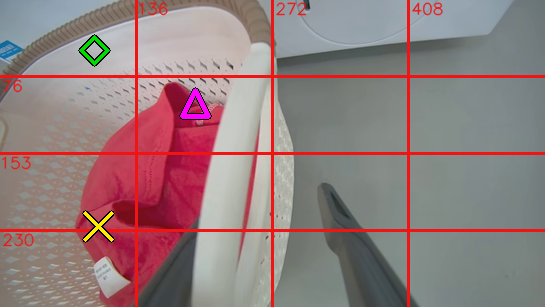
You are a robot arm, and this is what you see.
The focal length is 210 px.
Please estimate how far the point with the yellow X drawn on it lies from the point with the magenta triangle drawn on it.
Estimated: 11.5 cm.

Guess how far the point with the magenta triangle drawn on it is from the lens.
Around 18.4 cm.

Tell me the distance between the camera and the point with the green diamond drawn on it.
Somewhere near 16.3 cm.

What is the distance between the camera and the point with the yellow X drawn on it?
13.7 cm.

